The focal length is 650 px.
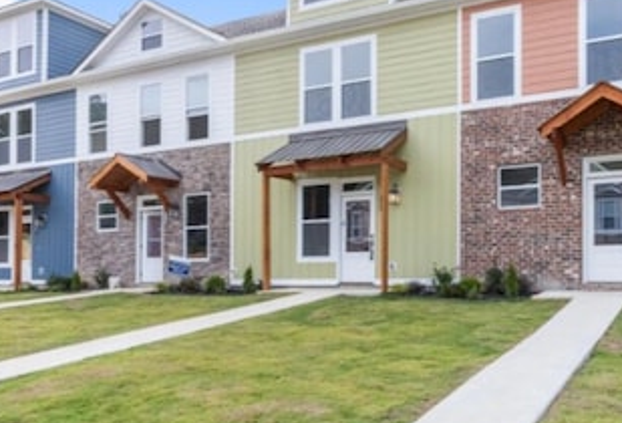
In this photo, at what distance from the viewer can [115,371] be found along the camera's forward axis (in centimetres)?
687

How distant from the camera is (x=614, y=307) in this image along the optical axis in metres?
9.15

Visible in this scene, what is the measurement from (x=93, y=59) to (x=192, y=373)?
581 inches

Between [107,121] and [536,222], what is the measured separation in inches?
484

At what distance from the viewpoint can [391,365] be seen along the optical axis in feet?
21.0

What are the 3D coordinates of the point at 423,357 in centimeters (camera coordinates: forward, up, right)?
(672, -155, 121)

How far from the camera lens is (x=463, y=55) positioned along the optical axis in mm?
13078

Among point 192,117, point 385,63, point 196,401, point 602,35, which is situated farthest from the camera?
point 192,117

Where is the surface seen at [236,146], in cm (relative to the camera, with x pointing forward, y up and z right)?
(1614, 157, -176)

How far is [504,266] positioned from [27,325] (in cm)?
843

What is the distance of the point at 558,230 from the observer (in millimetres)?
11667

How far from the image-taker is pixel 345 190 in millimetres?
14372

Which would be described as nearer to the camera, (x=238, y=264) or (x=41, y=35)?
(x=238, y=264)

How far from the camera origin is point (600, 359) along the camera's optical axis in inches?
241

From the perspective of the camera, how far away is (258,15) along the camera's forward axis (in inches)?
767

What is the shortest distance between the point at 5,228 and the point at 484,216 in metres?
15.5

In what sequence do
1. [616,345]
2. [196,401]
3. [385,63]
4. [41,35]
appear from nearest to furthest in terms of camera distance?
1. [196,401]
2. [616,345]
3. [385,63]
4. [41,35]

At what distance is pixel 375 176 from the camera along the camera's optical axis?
1386 cm

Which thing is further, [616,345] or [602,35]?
[602,35]

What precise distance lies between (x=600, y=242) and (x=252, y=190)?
8036mm

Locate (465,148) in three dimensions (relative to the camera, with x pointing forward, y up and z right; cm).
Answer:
(1282, 127, 313)

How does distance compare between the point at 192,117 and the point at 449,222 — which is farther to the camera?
the point at 192,117

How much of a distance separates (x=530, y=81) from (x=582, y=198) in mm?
2493
